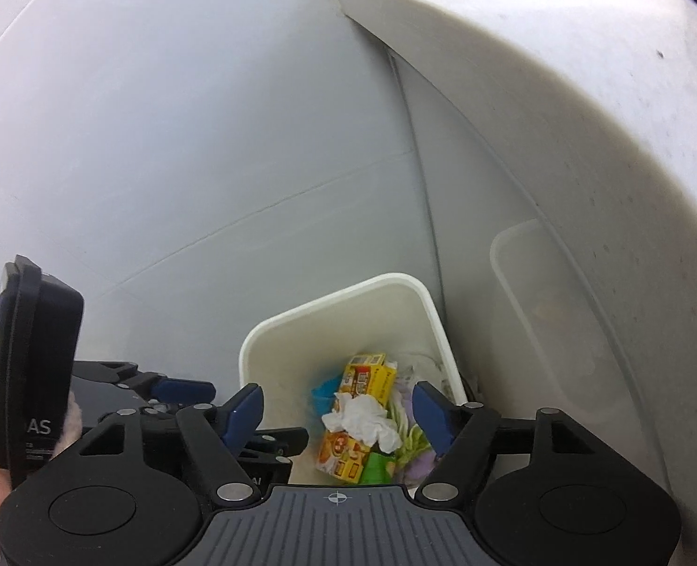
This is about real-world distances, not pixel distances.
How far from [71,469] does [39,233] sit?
0.317 metres

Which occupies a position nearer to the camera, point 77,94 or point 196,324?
point 77,94

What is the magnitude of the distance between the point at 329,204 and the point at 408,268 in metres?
0.147

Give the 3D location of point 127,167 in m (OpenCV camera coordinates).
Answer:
(-0.171, -0.094, 0.227)

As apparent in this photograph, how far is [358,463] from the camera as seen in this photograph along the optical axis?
0.325 meters

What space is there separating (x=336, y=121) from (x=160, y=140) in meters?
0.133

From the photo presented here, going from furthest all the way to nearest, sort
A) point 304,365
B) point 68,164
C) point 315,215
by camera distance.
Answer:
point 304,365 → point 315,215 → point 68,164

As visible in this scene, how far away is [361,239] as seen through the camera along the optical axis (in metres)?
0.362

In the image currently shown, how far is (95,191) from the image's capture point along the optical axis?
0.232 m

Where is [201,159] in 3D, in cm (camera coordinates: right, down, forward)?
(-11.2, -9.7, 24.5)

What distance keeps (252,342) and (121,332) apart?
0.202m

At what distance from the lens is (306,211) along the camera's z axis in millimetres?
316

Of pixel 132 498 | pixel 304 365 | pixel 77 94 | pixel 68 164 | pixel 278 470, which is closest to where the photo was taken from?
pixel 132 498

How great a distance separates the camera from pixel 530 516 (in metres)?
0.045

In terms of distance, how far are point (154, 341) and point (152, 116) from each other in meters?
0.327

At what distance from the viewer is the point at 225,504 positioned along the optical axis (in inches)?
1.99

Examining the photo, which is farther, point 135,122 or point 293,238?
point 293,238

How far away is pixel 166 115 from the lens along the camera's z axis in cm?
20.7

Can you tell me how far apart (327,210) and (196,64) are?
17.6 centimetres

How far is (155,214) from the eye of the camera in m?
0.272

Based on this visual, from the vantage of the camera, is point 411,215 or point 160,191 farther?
point 411,215

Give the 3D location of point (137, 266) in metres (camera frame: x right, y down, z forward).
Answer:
(-0.214, -0.020, 0.314)

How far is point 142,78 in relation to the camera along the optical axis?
178 mm
